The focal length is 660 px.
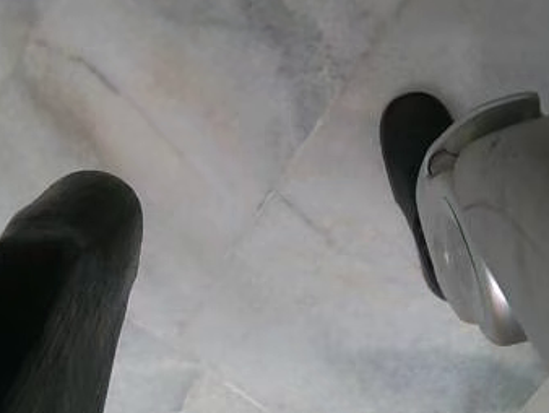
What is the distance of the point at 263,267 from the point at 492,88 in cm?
25.7

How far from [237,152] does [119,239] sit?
1.655ft

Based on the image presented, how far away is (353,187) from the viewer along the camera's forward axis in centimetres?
58.4

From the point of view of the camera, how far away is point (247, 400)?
64.1 cm

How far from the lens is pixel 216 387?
2.110 ft

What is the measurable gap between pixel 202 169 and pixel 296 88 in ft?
0.369

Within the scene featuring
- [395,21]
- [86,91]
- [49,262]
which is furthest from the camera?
[86,91]

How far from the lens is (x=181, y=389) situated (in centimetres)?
64.9

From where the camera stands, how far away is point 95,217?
0.088 metres

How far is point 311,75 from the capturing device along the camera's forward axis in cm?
56.8

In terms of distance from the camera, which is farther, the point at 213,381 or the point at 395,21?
the point at 213,381

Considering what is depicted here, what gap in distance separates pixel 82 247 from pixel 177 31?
0.526 meters

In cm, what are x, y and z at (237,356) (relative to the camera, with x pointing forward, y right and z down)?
(63.4, -3.4, 14.1)

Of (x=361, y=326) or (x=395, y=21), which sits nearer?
(x=395, y=21)

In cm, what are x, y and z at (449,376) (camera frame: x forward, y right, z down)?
(60.8, 16.1, 15.6)

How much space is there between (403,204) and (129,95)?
261mm

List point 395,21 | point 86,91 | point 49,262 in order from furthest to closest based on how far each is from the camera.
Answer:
point 86,91 → point 395,21 → point 49,262

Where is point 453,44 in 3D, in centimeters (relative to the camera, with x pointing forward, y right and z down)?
(54.5, 15.1, -13.6)

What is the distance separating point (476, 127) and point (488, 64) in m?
0.229

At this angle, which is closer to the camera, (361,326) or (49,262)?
(49,262)

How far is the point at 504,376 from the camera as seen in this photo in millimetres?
600

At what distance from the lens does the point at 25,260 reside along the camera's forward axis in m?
0.075

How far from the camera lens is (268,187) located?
1.955 ft
